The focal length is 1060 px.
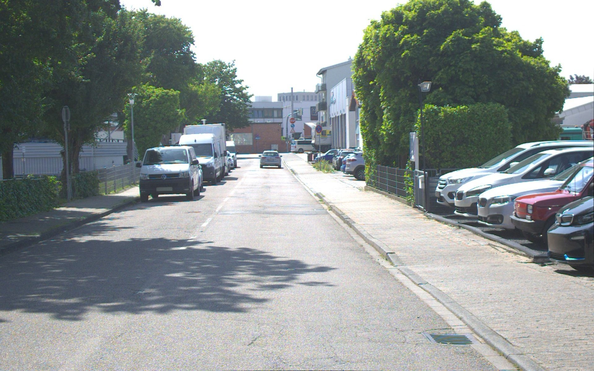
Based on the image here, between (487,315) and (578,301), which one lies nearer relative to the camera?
(487,315)

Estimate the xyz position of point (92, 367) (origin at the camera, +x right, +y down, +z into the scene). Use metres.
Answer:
(-1.53, 1.39, 7.98)

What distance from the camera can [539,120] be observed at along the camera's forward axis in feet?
101

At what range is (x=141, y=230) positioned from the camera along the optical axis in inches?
909

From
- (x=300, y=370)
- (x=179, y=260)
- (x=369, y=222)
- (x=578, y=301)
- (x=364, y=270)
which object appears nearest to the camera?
(x=300, y=370)

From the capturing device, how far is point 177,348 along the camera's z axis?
29.0 ft

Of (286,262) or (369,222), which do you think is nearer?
(286,262)

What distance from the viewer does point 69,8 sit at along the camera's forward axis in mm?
21623

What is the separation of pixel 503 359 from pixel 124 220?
1958 centimetres

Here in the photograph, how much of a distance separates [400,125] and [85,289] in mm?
20773

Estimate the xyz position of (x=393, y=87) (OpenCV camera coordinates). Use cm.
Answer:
(309, -293, 3341)

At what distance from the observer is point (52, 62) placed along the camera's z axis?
78.7 feet

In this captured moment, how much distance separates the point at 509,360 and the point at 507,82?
74.6 feet

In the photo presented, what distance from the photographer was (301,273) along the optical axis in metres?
14.6

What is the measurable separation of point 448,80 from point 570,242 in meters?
17.0

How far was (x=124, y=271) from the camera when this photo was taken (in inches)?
594

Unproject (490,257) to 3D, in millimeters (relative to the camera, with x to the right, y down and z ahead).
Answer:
(3020, 1169, 16414)

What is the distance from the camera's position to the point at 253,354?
27.7 feet

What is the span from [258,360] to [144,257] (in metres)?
9.00

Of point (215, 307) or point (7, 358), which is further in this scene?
point (215, 307)

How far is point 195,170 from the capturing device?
1482 inches

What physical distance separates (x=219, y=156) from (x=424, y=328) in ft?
143

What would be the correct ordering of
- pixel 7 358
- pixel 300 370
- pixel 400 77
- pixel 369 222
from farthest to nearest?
pixel 400 77, pixel 369 222, pixel 7 358, pixel 300 370
